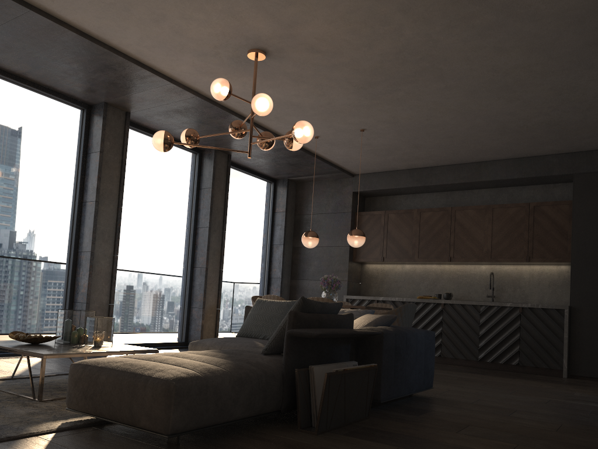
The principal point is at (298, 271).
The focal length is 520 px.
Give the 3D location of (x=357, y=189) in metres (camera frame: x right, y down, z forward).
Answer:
(1.00, -1.42, 8.89)

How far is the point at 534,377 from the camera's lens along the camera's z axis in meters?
6.64

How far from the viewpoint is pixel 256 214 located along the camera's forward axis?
29.8ft

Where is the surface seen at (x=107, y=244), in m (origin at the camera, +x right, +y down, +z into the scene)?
(-2.32, -0.33, 6.26)

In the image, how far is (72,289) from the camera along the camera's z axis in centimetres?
613

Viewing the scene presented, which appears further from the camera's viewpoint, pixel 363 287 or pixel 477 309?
pixel 363 287

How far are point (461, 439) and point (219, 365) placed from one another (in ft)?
4.84

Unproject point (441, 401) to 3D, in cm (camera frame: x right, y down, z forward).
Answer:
(119, 108, 432)

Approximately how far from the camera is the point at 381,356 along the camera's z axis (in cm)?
372

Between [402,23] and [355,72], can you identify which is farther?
[355,72]

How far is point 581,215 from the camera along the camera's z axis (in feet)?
22.7

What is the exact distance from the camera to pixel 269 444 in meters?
2.66

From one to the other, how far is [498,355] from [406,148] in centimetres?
320

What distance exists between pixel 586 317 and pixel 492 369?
1.41 m

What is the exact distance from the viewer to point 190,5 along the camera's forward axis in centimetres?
412

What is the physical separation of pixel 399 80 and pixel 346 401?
3506mm

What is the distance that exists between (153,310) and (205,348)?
2825 mm

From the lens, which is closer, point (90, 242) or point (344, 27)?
point (344, 27)

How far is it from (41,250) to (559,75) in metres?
5.72

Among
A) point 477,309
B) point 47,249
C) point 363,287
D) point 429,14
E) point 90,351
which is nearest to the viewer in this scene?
point 90,351

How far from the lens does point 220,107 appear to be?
615 centimetres

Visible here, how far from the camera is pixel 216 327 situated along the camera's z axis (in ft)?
25.7

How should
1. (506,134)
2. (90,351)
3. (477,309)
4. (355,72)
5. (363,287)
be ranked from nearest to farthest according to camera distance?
1. (90,351)
2. (355,72)
3. (506,134)
4. (477,309)
5. (363,287)
